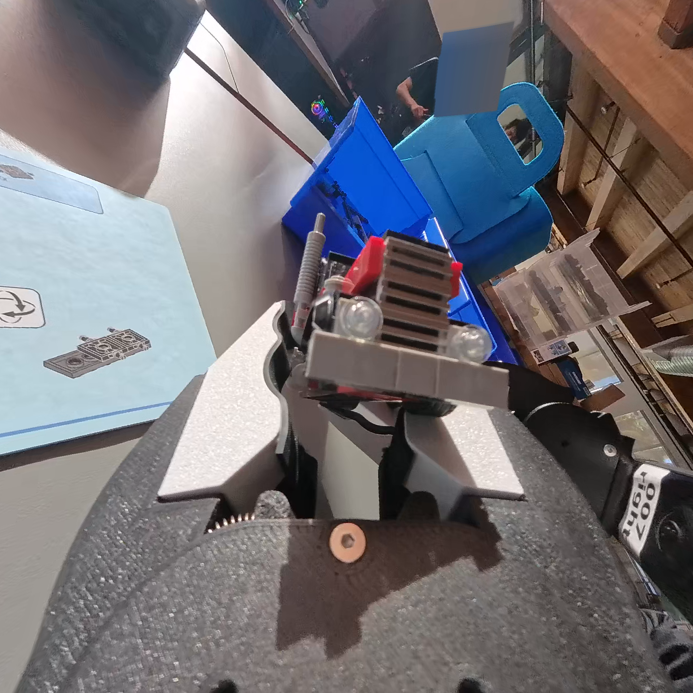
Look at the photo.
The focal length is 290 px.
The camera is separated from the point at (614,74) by 291.3 centimetres.
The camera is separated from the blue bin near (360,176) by 48.6 centimetres.
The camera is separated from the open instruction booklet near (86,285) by 12.2 centimetres.
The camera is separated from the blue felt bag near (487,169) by 52.6 centimetres.
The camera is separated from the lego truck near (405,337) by 6.3 centimetres.
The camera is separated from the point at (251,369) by 9.6 centimetres.
